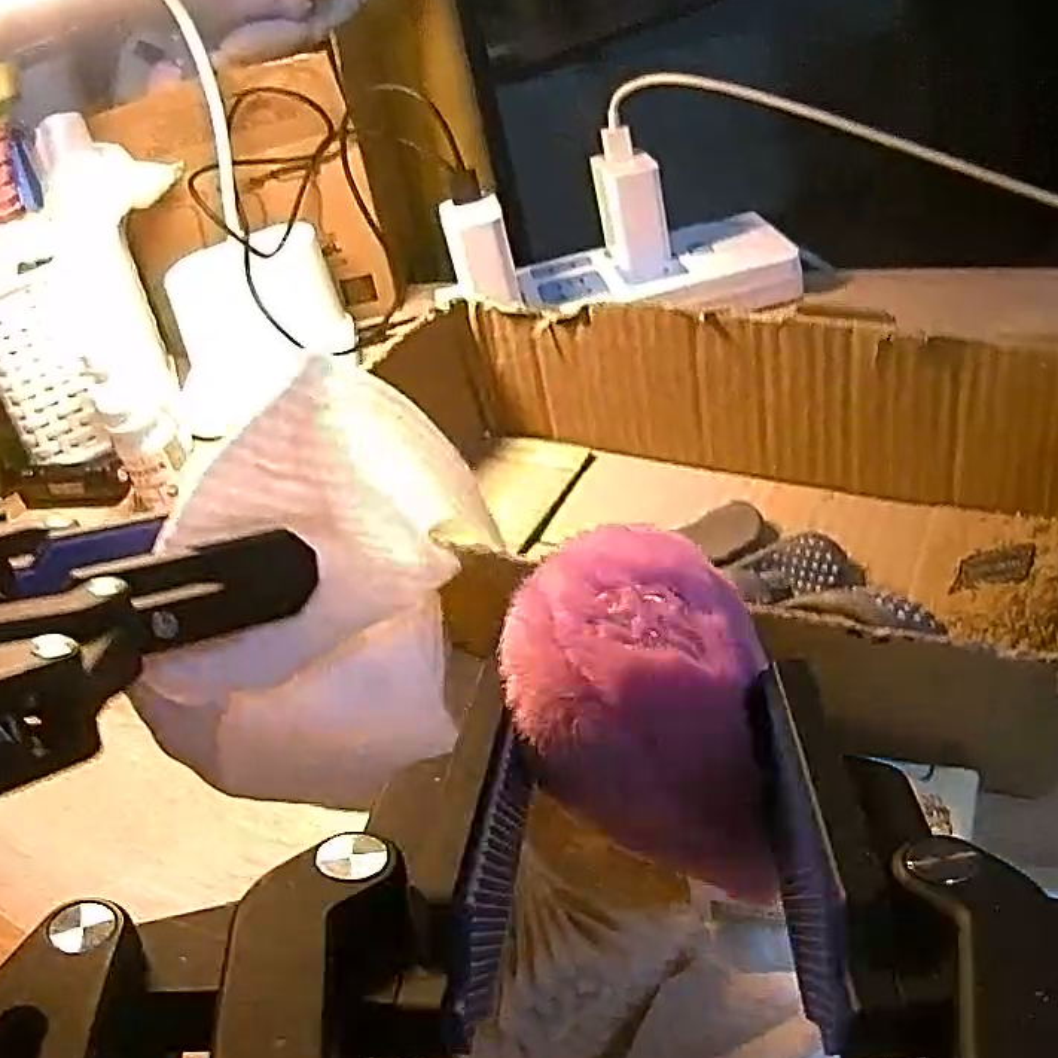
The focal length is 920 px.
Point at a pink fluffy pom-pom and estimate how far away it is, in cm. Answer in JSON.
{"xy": [634, 656], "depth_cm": 10.9}
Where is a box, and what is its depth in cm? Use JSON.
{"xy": [874, 435], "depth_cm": 31.7}
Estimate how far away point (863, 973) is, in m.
0.066
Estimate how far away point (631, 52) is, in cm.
81.8
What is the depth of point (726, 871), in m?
0.114
